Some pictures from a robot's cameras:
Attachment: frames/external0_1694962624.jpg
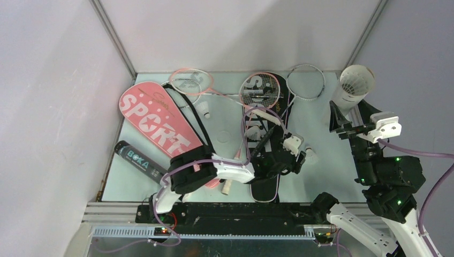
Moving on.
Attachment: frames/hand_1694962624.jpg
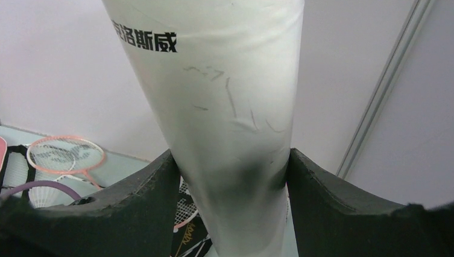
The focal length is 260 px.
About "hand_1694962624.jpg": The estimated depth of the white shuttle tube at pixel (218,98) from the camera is 0.076 metres.
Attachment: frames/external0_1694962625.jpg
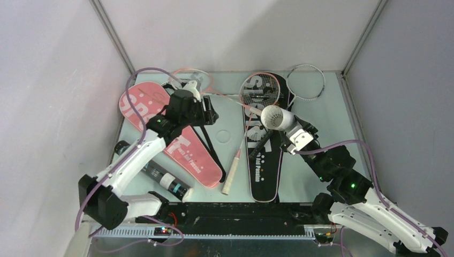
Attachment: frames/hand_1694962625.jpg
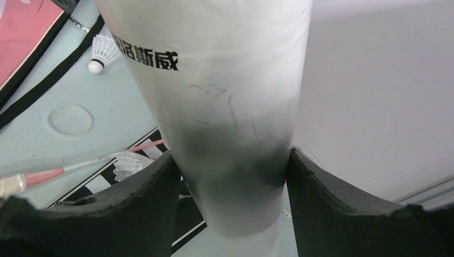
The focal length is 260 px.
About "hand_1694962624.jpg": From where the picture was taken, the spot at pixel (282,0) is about 0.064 metres away.
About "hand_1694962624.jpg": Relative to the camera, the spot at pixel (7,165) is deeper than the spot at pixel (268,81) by 0.659 metres.
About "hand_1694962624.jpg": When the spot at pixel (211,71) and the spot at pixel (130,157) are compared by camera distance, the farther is the spot at pixel (130,157).
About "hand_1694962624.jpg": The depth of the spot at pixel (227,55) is 0.067 metres.
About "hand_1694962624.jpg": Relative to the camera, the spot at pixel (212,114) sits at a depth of 0.081 metres.
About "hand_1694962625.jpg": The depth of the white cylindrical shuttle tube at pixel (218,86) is 0.072 metres.
